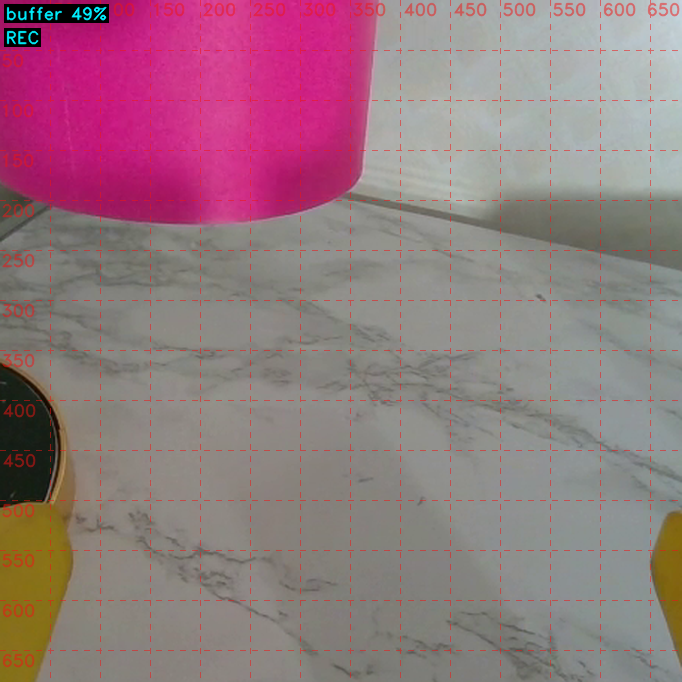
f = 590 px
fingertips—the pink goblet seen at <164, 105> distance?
That's about 7.7 cm.
